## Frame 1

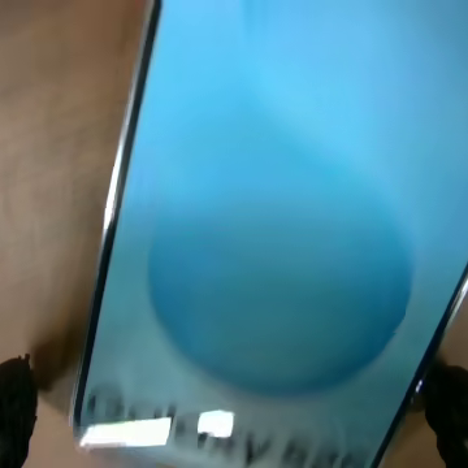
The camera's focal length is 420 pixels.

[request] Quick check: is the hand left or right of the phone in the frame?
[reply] left
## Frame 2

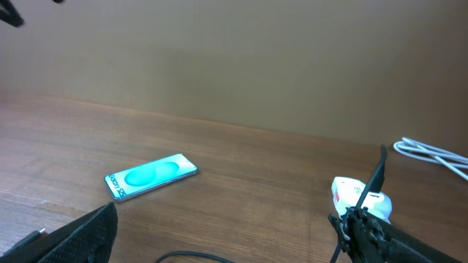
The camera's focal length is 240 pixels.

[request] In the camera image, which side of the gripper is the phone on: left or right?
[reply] left
